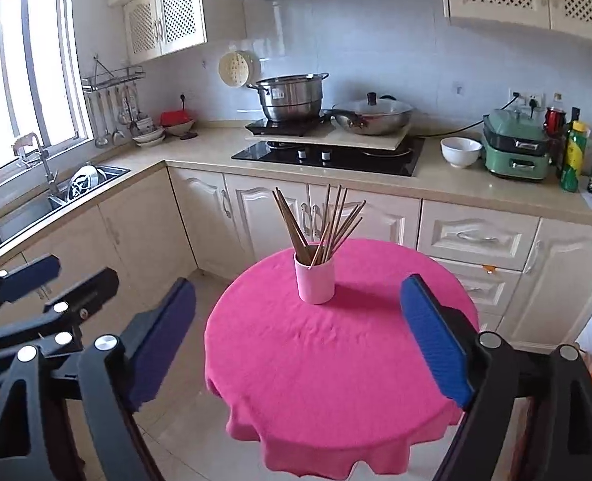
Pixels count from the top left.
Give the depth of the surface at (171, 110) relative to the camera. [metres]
1.904 metres.
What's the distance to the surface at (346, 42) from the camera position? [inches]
46.9 inches.
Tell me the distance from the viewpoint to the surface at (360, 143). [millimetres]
1013 millimetres.
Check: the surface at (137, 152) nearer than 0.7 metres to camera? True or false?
False.
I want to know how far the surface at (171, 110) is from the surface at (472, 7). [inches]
76.3 inches.
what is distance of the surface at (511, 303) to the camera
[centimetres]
90.7 centimetres.
